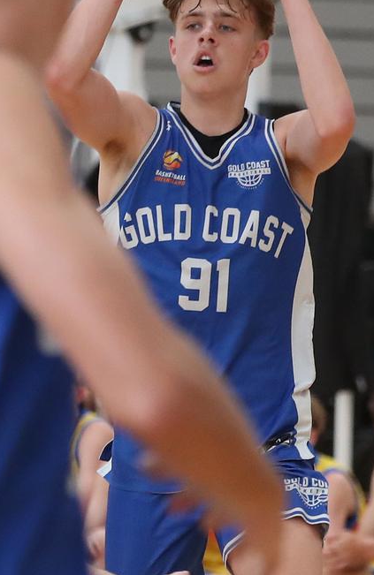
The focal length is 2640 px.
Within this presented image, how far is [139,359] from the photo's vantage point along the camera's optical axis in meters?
2.71

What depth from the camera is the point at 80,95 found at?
7744mm

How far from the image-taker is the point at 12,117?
2786 mm

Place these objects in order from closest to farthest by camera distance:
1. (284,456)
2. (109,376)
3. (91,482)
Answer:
(109,376), (284,456), (91,482)

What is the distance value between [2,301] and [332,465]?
32.7 feet

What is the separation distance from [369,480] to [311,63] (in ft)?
31.2

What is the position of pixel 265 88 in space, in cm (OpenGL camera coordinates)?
(46, 117, -1549)

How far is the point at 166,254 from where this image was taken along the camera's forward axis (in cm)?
780

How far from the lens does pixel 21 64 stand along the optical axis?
2.94m

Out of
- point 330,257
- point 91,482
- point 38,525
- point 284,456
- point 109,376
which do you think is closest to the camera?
point 109,376

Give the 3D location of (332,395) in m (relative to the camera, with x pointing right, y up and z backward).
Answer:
(0.83, -0.62, -15.09)

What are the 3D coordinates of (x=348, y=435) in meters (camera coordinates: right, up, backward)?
(0.91, -0.83, -14.83)

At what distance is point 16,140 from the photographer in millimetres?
2756

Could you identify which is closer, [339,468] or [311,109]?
[311,109]

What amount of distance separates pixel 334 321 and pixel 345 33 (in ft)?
34.1

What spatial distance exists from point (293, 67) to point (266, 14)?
638 inches

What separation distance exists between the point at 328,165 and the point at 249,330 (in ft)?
1.96

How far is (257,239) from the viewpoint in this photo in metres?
7.76

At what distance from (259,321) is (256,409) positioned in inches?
10.6

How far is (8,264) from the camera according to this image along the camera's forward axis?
106 inches

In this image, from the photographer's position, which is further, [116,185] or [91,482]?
[91,482]

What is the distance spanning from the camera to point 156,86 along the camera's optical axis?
24238 mm

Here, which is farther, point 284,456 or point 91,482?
point 91,482
